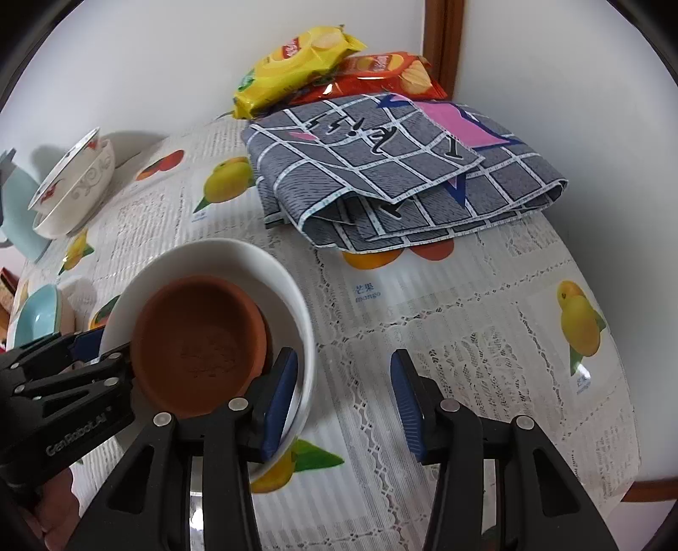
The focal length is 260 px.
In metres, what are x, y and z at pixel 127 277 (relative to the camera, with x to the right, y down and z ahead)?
(-0.206, -0.011, 0.184)

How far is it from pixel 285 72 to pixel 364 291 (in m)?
0.284

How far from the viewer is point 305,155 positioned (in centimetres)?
15.4

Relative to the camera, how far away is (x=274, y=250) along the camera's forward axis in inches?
7.28

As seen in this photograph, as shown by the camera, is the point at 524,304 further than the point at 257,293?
Yes

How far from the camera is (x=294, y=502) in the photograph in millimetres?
109

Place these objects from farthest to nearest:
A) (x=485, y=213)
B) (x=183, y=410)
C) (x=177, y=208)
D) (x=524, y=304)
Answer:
(x=177, y=208) → (x=485, y=213) → (x=524, y=304) → (x=183, y=410)

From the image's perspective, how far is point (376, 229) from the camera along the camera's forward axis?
0.532 feet

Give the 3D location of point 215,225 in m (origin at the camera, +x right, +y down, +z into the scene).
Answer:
(-0.113, -0.056, 0.206)

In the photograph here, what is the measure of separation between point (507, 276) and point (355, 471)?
0.544 feet

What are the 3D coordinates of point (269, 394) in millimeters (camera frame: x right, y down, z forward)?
(-25, 35, 79)

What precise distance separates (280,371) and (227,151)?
0.293 m

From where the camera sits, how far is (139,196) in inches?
9.48

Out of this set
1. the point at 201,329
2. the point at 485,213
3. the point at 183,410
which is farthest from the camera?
the point at 485,213

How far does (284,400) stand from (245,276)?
7.1cm

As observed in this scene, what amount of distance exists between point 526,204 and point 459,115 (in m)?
0.119

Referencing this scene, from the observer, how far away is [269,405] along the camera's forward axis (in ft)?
0.245

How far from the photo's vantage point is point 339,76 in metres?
0.252

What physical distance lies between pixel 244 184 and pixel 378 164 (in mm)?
133

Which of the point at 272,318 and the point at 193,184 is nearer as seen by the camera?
the point at 272,318

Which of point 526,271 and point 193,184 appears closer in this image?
point 526,271

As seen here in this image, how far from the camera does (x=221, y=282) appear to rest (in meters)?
0.120

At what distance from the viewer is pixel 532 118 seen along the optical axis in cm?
24.6
